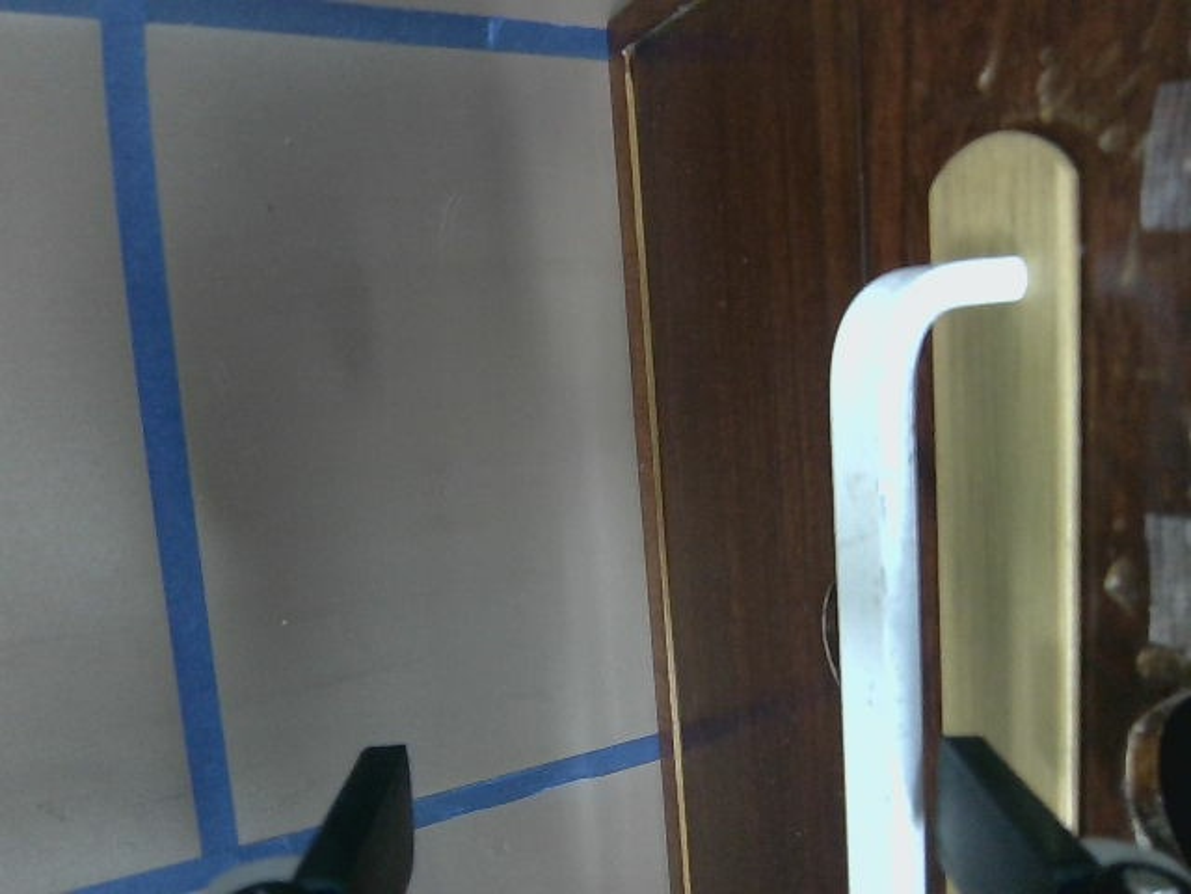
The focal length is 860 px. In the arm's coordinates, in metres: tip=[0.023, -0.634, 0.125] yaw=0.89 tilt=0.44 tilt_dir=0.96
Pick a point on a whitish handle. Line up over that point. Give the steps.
Whitish handle: pixel (879, 561)
Spot straight below the gripper: (471, 602)
Gap right in the image ≈ 0.025 m
Gap up in the image ≈ 0.039 m
Image right, in the arm's axes = (cos(yaw), sin(yaw)) = (cos(0.89), sin(0.89)) = (0.629, 0.777)
Image up, in the arm's axes = (-sin(yaw), cos(yaw)) = (-0.777, 0.629)
Move = gap right × image right + gap up × image up = 0.025 × (0.629, 0.777) + 0.039 × (-0.777, 0.629) = (-0.015, 0.044) m
Target = tip + move = (0.023, -0.634) + (-0.015, 0.044) = (0.008, -0.590) m
Length of the move = √((-0.015)² + 0.044²) = 0.046 m
Lined up already (within 0.02 m)? 0.046 ≥ 0.02, so no
